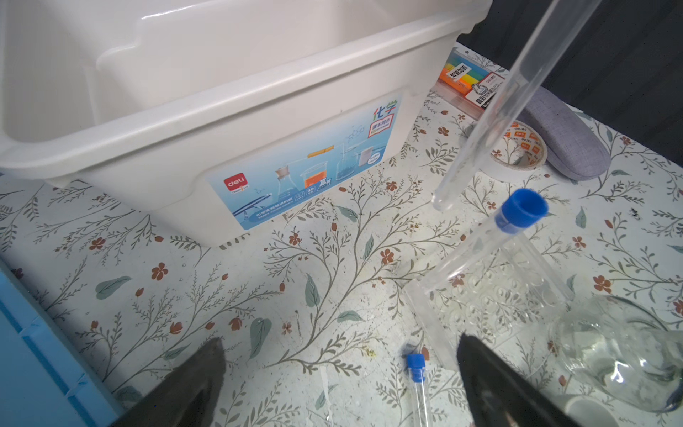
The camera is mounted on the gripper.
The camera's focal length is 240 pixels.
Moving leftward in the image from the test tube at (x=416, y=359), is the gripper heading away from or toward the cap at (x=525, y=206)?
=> Away from.
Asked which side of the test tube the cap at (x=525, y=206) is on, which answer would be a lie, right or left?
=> Left.
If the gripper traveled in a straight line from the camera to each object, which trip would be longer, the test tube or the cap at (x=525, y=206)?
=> The test tube.
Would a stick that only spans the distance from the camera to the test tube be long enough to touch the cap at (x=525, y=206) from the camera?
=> Yes.
